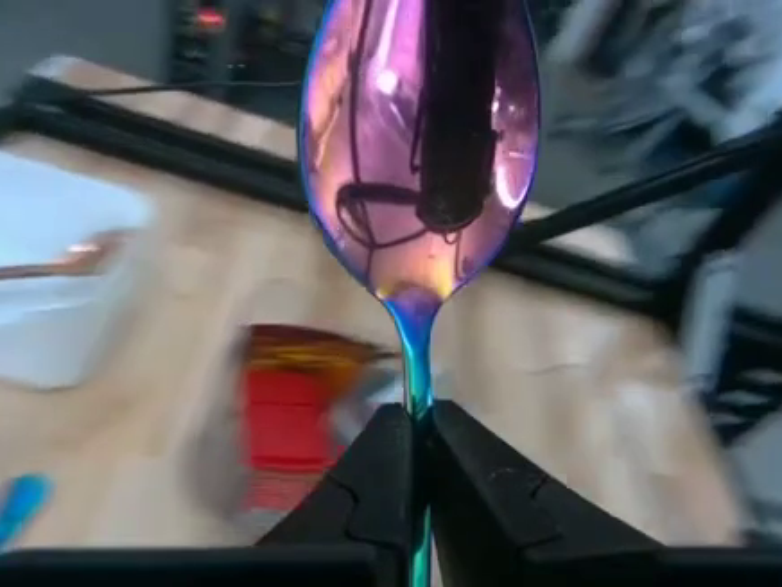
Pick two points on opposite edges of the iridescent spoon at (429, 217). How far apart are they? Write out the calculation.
True size: about 3.7 cm
Endpoints: (314, 217), (517, 217)
Size in pixels = 517 - 314 = 203 px
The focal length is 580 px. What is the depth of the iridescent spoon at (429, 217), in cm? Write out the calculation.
Depth = focal length * true size / size in pixels = 580 * 3.7 / 203 = 10.6 cm
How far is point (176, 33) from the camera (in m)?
2.249
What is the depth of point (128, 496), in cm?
34.7
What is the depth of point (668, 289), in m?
0.659
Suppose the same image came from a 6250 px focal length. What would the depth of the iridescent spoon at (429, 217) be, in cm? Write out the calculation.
Depth = focal length * true size / size in pixels = 6250 * 3.7 / 203 = 113.9 cm
